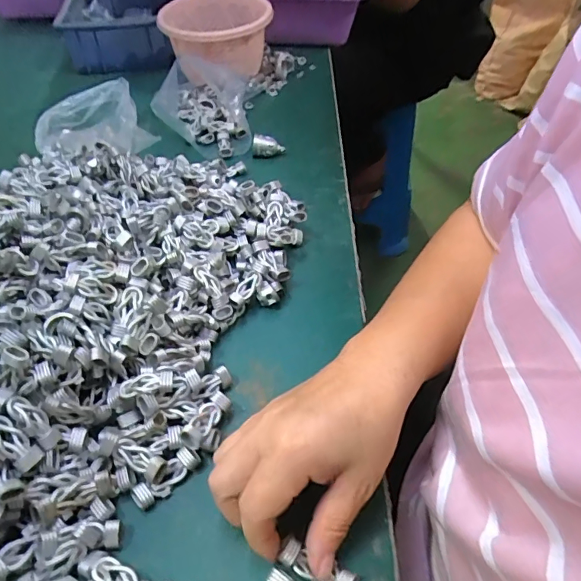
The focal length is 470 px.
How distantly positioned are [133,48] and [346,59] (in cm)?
36.9

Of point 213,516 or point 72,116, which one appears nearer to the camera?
point 213,516

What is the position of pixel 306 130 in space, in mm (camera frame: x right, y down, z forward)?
(20, -199, 594)

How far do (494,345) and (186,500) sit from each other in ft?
0.673

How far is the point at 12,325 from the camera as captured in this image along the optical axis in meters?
0.309

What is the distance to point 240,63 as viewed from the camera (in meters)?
0.611

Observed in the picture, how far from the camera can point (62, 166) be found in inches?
16.33

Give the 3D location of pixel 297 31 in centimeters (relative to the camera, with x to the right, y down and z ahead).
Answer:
(1.0, -36.3, 67.5)

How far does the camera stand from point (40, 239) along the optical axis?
353 mm

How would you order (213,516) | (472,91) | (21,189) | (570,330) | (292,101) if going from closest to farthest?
(570,330)
(213,516)
(21,189)
(292,101)
(472,91)

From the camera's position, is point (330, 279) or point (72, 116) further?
point (72, 116)

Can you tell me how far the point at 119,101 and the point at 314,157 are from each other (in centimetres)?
22.7

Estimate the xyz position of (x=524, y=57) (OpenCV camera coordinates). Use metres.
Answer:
(0.874, -0.869, 1.814)

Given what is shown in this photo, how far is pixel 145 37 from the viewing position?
655 millimetres

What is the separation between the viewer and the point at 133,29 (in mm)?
648

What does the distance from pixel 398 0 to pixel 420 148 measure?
43.69 inches

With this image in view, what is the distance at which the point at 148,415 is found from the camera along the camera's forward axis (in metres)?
0.303

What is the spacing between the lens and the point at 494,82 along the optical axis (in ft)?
6.122

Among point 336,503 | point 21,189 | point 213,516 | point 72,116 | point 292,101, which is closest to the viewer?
point 336,503

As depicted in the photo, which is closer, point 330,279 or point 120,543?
point 120,543

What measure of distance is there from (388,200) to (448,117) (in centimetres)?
76.5

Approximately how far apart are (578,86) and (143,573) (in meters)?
0.332

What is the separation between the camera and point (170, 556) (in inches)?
10.61
